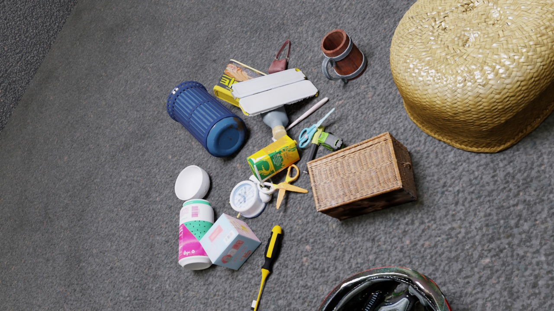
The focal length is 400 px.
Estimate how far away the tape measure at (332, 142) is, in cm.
91.4
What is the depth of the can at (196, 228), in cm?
101.8
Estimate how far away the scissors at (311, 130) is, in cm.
96.5
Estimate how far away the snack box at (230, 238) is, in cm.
94.4
